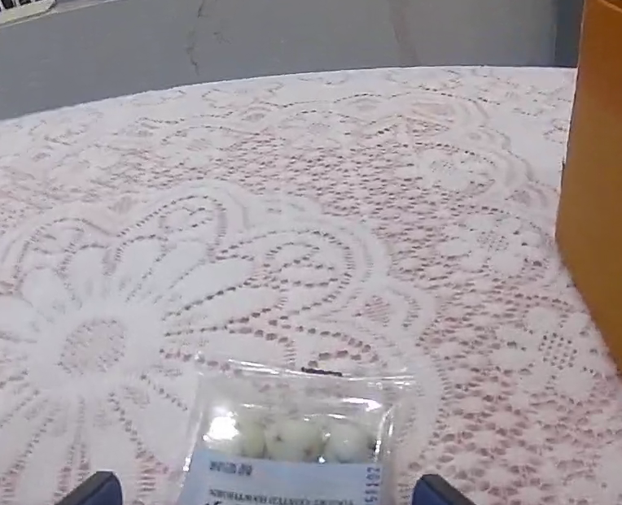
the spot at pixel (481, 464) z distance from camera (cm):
17.3
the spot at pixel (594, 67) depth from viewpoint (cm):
20.6
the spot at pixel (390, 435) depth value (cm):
18.5
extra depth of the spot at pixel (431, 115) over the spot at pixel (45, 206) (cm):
5.9
